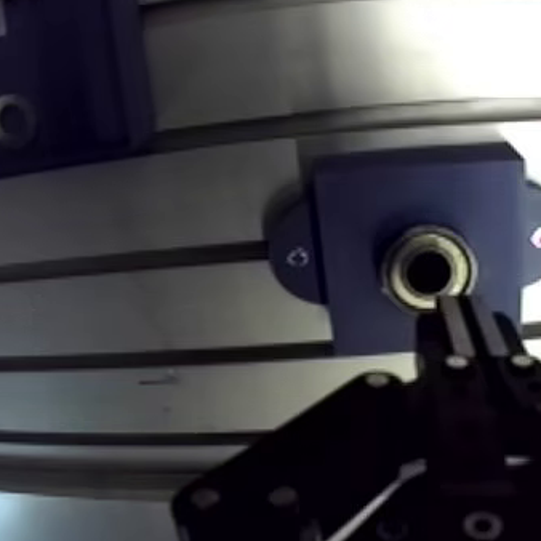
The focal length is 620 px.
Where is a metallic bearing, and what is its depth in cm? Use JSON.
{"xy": [429, 261], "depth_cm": 21.9}
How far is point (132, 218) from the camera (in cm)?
24.2
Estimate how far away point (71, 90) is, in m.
0.209
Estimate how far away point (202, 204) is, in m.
0.239
